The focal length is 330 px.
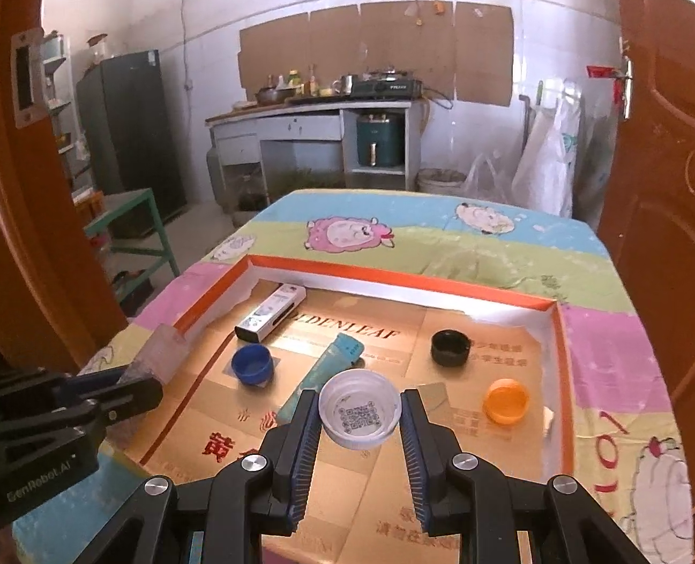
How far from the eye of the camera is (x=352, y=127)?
1.580m

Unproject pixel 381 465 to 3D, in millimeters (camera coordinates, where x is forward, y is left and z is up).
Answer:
(171, -19, -107)

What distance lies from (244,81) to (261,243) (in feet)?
7.343

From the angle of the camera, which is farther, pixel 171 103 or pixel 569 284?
pixel 171 103

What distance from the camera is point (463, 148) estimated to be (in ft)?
5.856

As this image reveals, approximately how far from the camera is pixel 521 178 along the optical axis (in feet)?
4.161

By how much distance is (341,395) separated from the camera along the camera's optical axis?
119mm

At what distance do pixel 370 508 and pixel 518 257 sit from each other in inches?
12.80

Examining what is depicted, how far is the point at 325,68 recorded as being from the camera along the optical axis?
1818 mm

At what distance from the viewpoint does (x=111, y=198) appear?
1.397 metres

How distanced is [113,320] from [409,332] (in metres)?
0.312

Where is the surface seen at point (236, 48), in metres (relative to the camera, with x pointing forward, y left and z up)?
(1.889, 0.826, 1.742)

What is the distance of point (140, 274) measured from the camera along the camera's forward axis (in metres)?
1.476

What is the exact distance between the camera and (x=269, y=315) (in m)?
0.272

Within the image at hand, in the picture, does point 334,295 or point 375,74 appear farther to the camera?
point 375,74

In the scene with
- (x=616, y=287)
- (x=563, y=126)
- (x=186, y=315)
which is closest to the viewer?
(x=186, y=315)

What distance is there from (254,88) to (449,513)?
8.376 feet

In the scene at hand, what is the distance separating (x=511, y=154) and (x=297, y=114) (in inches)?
48.56

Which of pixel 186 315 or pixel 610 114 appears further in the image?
pixel 610 114

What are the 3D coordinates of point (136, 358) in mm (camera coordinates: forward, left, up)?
(164, 126, -42)

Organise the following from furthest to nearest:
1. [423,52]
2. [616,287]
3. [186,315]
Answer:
[423,52], [616,287], [186,315]

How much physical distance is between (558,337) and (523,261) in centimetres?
16.1

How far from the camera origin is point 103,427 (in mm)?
108
